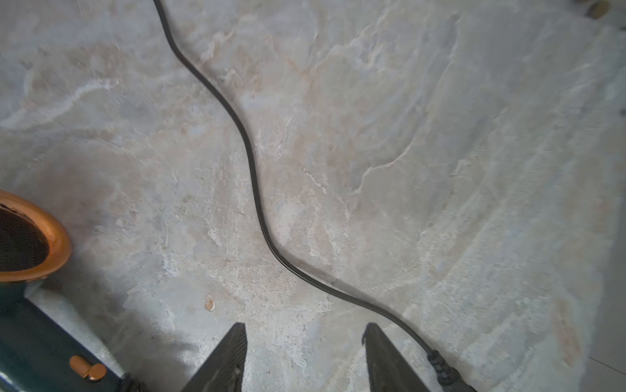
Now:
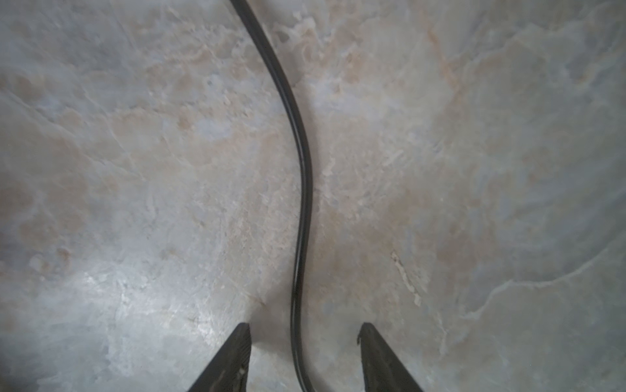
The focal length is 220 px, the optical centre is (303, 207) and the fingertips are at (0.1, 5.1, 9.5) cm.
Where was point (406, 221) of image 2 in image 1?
[305, 150]
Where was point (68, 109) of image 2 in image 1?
[127, 139]
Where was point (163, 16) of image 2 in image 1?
[165, 86]
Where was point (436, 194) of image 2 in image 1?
[316, 133]
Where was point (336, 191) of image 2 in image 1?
[265, 144]
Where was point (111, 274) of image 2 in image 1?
[159, 218]
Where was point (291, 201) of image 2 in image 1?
[244, 155]
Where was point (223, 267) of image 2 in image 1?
[217, 198]
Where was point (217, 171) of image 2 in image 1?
[204, 150]
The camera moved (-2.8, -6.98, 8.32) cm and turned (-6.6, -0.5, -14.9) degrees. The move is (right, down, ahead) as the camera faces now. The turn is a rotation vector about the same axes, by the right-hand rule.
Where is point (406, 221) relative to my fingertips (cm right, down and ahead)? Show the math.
Same point in image 1: (305, 150)
Lens distortion: small, but non-square pixels can throw off triangulation
Depth by eye ≈ 9.8 cm
Right of the camera = (x - centre x) · depth / focal length = (406 - 303) · 9.8 / 220 = 4.6 cm
Down from the camera = (y - centre y) · depth / focal length = (221 - 207) · 9.8 / 220 = 0.6 cm
From the fingertips = (right, down, depth) - fingertips = (4.6, 0.6, 9.8) - (0.1, 5.1, 9.5) = (4.5, -4.5, 0.3) cm
Would the fingertips close on that exact spot? no
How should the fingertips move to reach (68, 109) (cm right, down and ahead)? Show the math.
Same point in image 1: (127, 139)
Lens distortion: small
With the camera's turn undone = (127, 139) rotated by (6.6, 0.5, 14.9) degrees = (148, 65)
Parallax in x = 148 - 68 = 80 px
Pixels from centre = 148 - 303 = -155 px
Depth = (focal length · move right - pixels from centre · move ahead) / parallax = (220 · (-2.8) - (-155) · 8.32) / 80 = (-616 - (-1289.6)) / 80 = 673.6 / 80 = 8.4 cm
Right of the camera ≈ -9.0 cm
Down from the camera ≈ -3.6 cm
From the fingertips = (right, down, depth) - fingertips = (-9.0, -3.6, 8.4) - (0.1, 5.1, 9.5) = (-9.1, -8.7, -1.1) cm
Would the fingertips close on that exact spot? no
